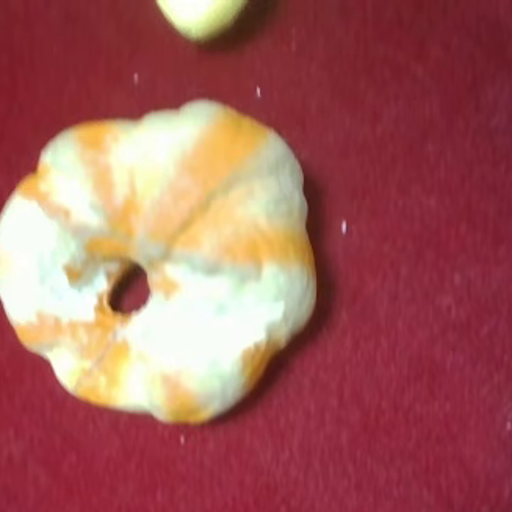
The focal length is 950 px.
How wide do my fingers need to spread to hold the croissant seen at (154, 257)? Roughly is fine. 10 centimetres
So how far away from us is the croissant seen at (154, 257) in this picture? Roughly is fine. 30 centimetres
